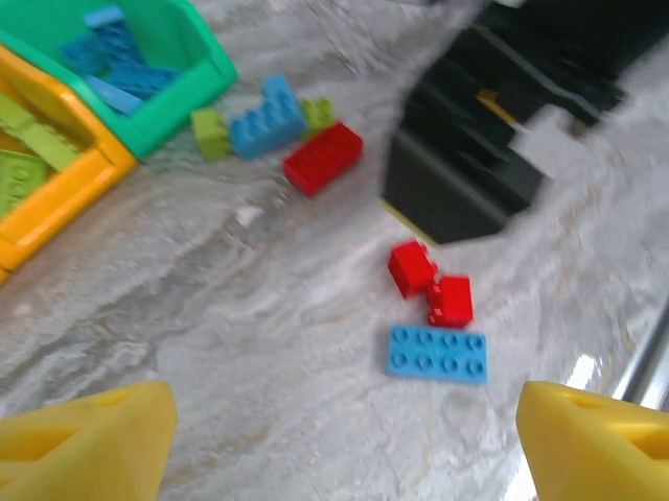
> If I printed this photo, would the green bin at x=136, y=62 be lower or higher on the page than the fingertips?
higher
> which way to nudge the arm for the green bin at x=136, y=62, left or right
left
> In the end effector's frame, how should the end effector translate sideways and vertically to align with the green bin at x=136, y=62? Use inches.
left 7.8in / up 2.7in
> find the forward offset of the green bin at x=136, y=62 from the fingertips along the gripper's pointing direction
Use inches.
approx. 14.0in
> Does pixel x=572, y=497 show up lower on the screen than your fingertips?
yes
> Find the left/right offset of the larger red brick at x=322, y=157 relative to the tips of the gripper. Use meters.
left 0.018m
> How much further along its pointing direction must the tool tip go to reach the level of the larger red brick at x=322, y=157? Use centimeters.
approx. 26.7cm
